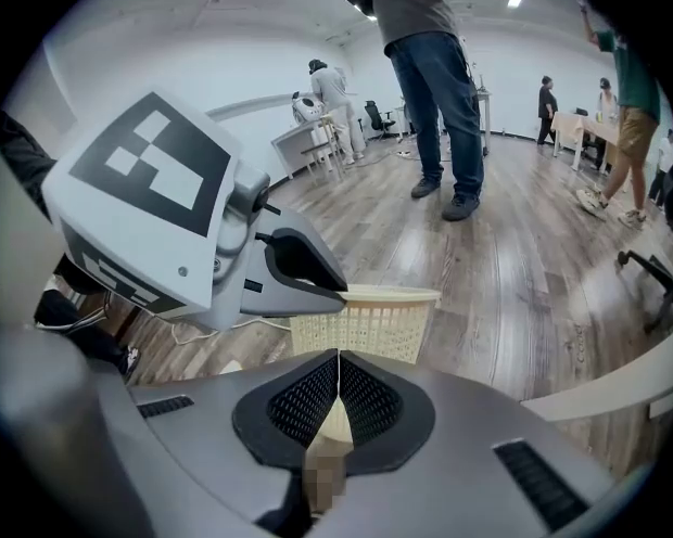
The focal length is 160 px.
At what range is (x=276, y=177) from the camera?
243.1 cm

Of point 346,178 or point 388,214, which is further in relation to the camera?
point 346,178

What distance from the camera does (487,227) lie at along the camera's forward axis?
569mm

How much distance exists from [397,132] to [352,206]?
4.29 meters

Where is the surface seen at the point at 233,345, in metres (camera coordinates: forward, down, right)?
(0.565, 0.309, -0.416)

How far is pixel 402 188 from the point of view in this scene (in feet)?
3.54

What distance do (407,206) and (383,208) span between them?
14.3cm

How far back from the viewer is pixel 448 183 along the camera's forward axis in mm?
950

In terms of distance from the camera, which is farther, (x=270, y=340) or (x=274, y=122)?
(x=274, y=122)

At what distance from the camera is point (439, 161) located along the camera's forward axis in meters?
0.81

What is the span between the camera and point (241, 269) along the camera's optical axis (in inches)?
3.55

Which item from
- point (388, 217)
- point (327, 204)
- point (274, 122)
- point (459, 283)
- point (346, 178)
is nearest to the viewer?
point (459, 283)

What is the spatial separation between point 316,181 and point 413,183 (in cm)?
126.1

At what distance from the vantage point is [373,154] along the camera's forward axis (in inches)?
88.10

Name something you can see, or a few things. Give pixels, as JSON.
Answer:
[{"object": "basket", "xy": [370, 327]}]

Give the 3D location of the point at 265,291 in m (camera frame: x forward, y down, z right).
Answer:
(0.101, 0.014, -0.046)

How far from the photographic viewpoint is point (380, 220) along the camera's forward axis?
0.85 m

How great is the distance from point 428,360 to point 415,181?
1.25 metres
